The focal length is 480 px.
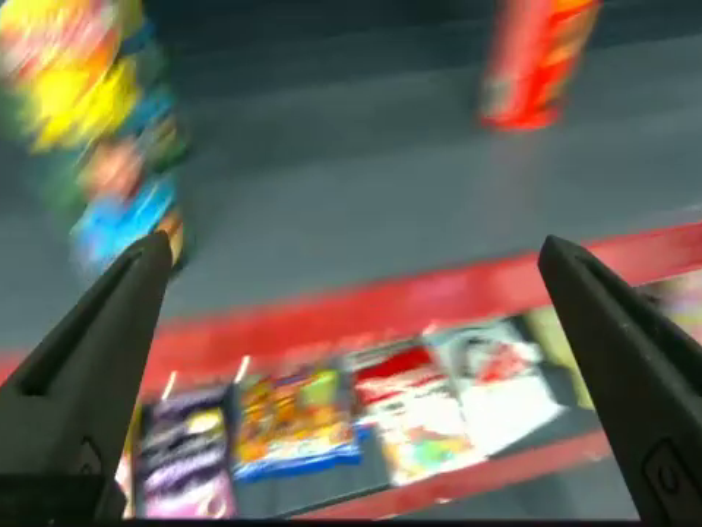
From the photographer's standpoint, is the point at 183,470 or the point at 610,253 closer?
the point at 610,253

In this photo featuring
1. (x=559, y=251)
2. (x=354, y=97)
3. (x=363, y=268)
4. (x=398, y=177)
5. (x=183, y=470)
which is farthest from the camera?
(x=183, y=470)

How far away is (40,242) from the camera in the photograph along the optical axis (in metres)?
0.330

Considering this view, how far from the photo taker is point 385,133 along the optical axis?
0.442m

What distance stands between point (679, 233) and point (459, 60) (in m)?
0.307

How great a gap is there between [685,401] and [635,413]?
0.041ft

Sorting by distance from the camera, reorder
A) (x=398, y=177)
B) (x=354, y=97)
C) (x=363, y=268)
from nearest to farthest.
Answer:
(x=363, y=268), (x=398, y=177), (x=354, y=97)

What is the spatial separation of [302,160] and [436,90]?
18.9 centimetres

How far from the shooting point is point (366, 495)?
61.0cm

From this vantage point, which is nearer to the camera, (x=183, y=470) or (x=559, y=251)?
(x=559, y=251)

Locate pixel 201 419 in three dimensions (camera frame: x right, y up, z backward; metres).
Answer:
(-0.208, -0.215, -0.648)

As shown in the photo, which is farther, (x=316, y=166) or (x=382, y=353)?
(x=382, y=353)

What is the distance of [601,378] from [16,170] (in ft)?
1.501

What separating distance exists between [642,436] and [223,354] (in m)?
0.248

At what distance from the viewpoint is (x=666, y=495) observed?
8.1 cm

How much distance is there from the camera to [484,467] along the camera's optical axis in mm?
650

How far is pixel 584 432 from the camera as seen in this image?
690mm

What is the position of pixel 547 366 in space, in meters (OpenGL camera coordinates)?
(0.300, -0.159, -0.757)

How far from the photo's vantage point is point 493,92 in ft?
1.496

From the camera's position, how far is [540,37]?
40.3 cm

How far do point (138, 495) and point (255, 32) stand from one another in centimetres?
55.8

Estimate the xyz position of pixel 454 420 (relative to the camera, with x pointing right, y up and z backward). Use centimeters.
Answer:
(13.9, -21.5, -66.2)

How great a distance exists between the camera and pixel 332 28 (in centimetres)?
49.2
